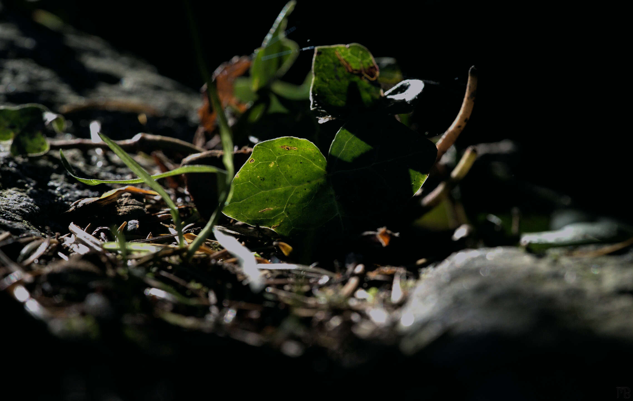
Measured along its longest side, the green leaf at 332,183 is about 5 centimetres.
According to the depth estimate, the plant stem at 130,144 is 15 centimetres from the camera.
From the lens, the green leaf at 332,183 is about 12 centimetres away.
